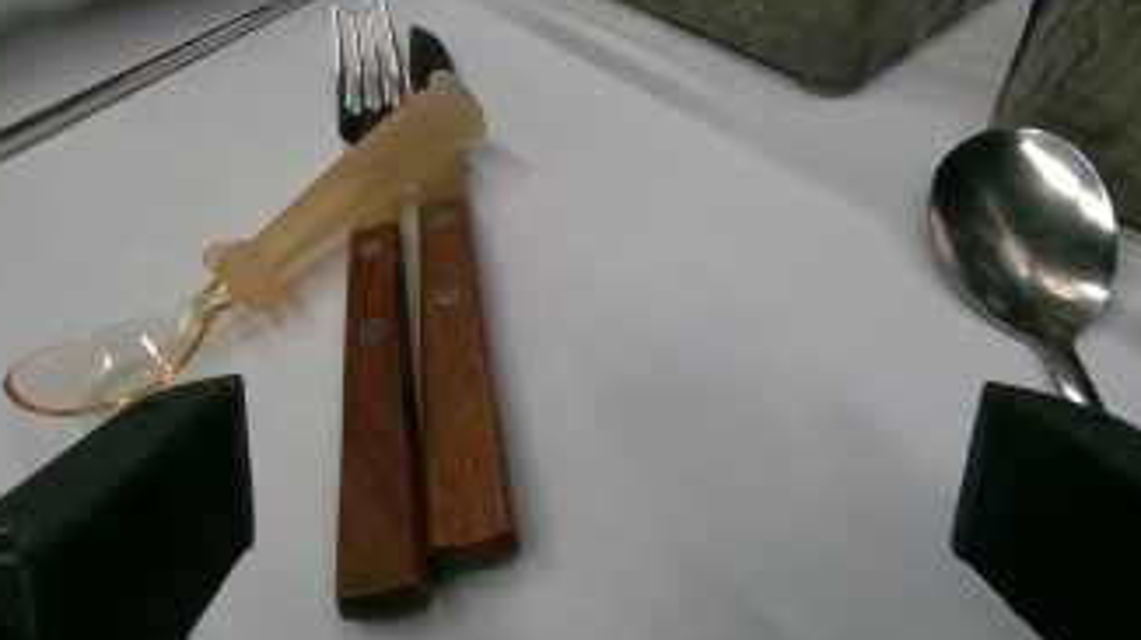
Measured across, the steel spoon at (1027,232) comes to 4.4 cm.
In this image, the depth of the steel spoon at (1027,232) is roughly 15.8 cm.
